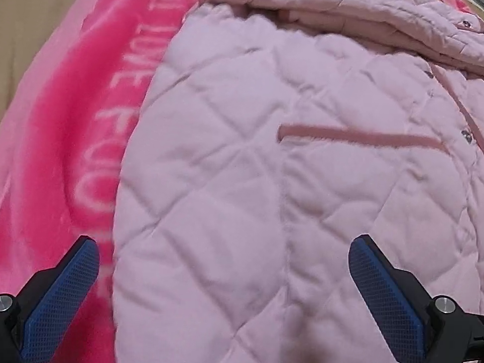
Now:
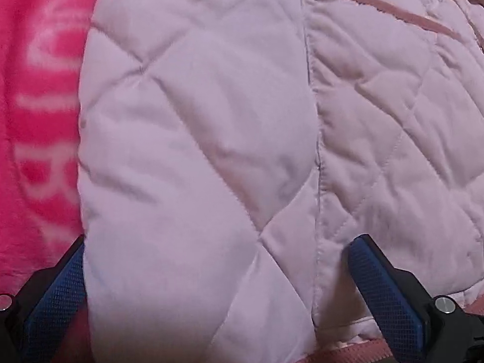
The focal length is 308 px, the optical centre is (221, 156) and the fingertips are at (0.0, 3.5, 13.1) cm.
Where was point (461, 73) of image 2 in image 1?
[428, 183]
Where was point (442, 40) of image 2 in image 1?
[413, 154]
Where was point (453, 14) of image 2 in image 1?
[440, 109]
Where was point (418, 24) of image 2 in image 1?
[390, 144]
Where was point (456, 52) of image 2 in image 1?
[426, 163]
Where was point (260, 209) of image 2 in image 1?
[234, 318]
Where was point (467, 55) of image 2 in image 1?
[442, 159]
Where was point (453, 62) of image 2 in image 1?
[421, 175]
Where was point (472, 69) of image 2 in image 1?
[442, 176]
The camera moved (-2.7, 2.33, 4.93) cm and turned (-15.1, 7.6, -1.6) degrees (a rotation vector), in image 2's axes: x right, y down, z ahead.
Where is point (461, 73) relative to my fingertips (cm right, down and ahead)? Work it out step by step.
Match in image 1: (428, 183)
Lens distortion: too large to triangulate
Estimated depth ≈ 13.6 cm
Right of the camera ≈ 14.2 cm
Down from the camera ≈ -4.9 cm
Offset = (right, down, depth) - fingertips = (14.2, -4.9, 13.6) - (0.0, 3.5, 13.1) = (14.2, -8.4, 0.5) cm
Between the fingers? no
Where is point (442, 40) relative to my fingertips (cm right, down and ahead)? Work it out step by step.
Match in image 1: (413, 154)
Lens distortion: too large to triangulate
Estimated depth ≈ 14.3 cm
Right of the camera ≈ 13.6 cm
Down from the camera ≈ -7.1 cm
Offset = (right, down, depth) - fingertips = (13.6, -7.1, 14.3) - (0.0, 3.5, 13.1) = (13.6, -10.6, 1.2) cm
Between the fingers? no
